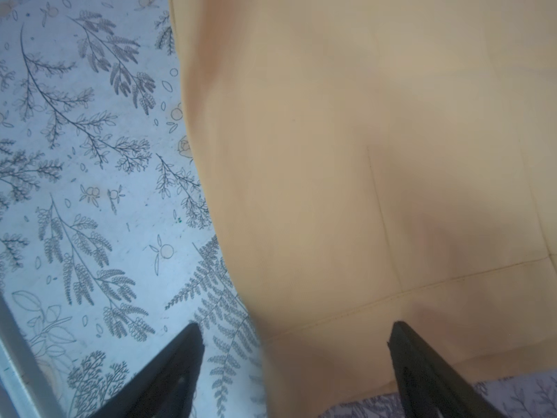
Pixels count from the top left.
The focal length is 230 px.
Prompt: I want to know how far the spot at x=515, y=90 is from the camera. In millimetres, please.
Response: Approximately 135 millimetres.

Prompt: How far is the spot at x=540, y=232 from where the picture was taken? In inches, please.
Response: Approximately 5.0 inches.

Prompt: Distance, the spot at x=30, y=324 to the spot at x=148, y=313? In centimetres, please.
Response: Approximately 7.1 centimetres.

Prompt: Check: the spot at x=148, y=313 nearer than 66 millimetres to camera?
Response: No.

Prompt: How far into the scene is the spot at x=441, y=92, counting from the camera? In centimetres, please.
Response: Approximately 13.8 centimetres.

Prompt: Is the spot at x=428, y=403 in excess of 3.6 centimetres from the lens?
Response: Yes.

